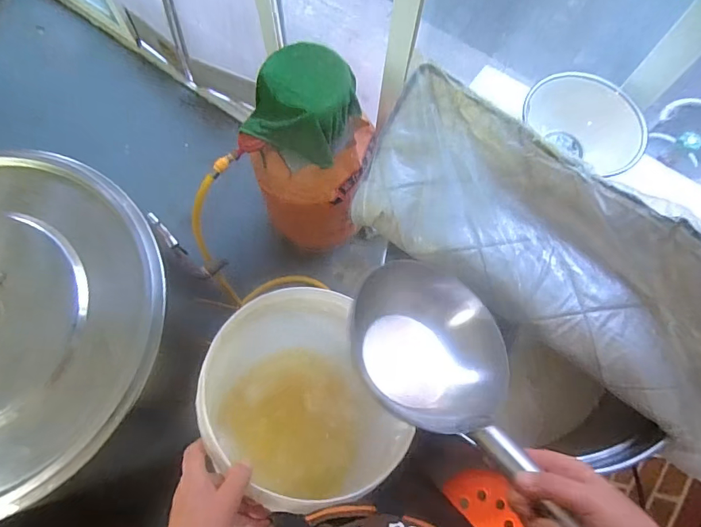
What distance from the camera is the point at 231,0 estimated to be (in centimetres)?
121.7

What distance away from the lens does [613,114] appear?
662 millimetres

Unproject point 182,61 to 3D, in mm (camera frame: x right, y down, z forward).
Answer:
(-584, -700, 1518)

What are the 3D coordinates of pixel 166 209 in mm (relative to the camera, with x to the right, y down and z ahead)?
(-657, -194, 1559)

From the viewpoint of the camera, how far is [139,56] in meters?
1.671

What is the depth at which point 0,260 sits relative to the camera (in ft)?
2.091

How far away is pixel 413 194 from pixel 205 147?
1.172 m

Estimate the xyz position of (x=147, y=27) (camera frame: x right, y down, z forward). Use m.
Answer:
(-0.716, -0.833, 1.544)

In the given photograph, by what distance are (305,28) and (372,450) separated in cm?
200.4

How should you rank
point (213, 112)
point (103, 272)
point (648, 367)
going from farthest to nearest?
point (213, 112), point (103, 272), point (648, 367)

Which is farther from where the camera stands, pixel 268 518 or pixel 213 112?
pixel 213 112

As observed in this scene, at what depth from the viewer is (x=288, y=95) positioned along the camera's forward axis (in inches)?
35.35

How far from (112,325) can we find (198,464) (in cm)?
26.9

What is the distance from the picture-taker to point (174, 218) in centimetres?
156.7

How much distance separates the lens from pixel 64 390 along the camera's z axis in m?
0.595

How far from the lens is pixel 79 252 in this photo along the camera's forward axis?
0.667 metres

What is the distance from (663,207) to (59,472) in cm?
84.6

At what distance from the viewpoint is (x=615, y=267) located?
0.620m

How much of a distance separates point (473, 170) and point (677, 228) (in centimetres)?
26.9

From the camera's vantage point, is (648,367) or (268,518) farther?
(648,367)

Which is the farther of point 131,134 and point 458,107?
point 131,134

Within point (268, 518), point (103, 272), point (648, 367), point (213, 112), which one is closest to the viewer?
point (268, 518)

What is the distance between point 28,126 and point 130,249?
132.8 centimetres
